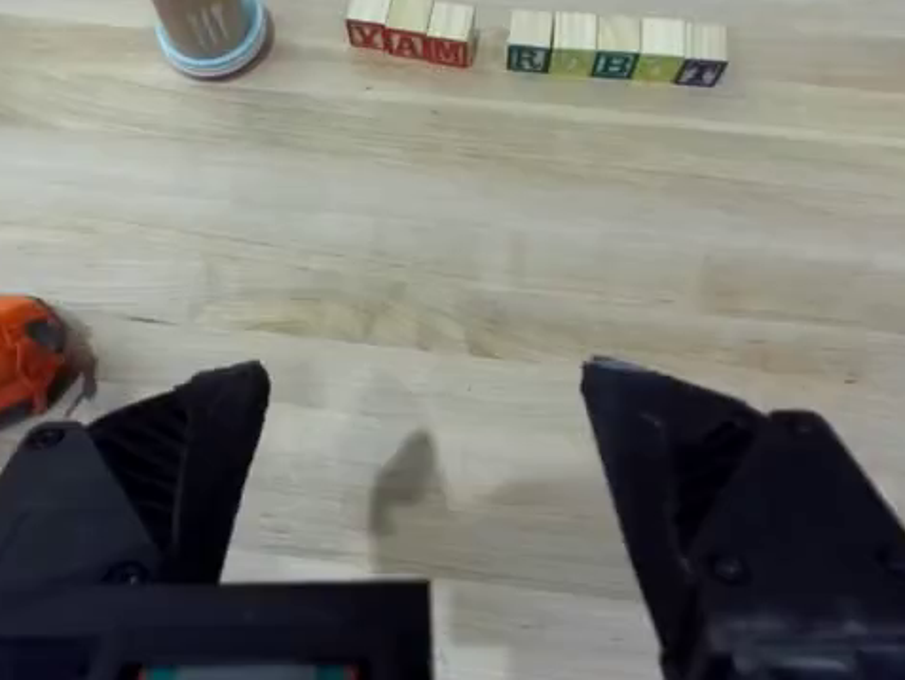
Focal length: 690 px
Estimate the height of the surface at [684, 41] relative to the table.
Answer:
Its height is 0.030 m.
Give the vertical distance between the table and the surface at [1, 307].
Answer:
Its height is 0.062 m.
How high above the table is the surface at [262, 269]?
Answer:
It's 0.000 m up.
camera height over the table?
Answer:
It's 0.437 m up.
